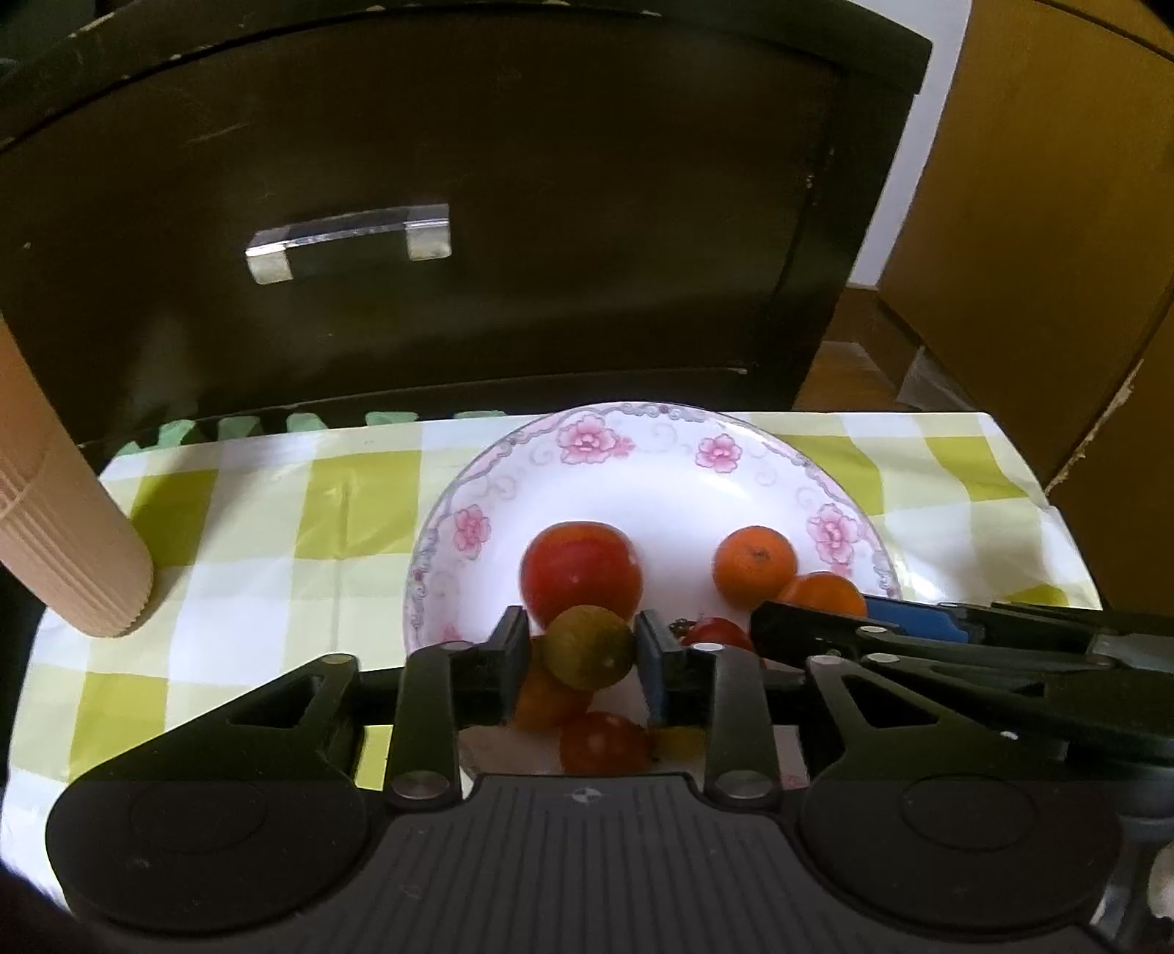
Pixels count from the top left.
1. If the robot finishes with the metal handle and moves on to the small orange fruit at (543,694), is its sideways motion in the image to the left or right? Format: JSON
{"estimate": "right"}
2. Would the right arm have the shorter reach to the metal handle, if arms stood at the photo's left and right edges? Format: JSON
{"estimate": "no"}
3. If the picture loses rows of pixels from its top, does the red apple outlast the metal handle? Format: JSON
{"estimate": "yes"}
